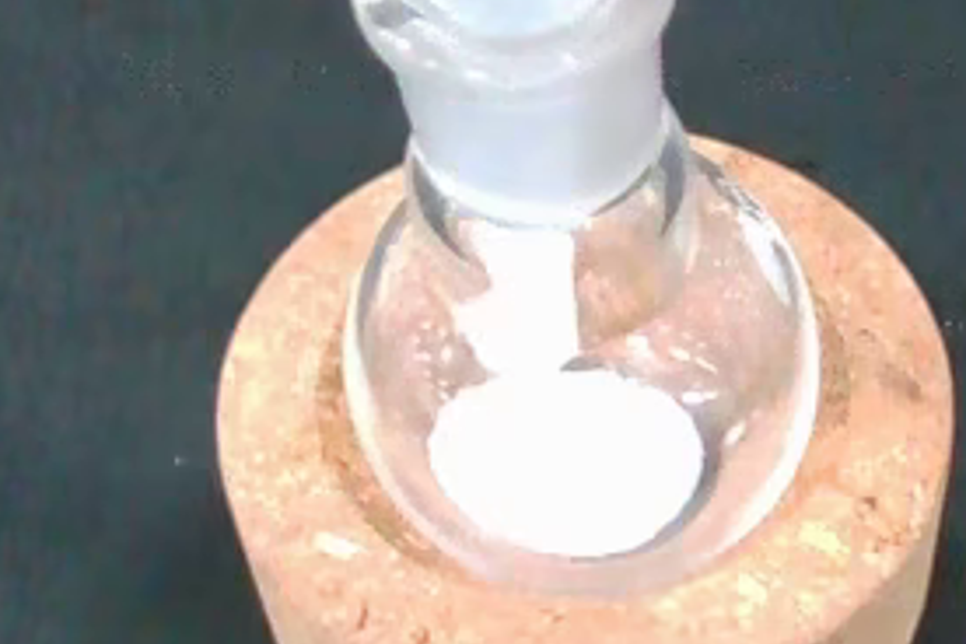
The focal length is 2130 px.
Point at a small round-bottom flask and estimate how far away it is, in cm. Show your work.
Position in the image: (579, 348)
Edges: (369, 262), (796, 262)
Size in the image = 796 - 369 = 427 px
True size ~ 4.4 cm
Depth = focal length * true size / size in the image = 2130 * 4.4 / 427 = 21.9 cm
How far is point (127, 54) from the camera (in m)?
0.296
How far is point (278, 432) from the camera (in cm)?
22.6
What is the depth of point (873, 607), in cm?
22.1
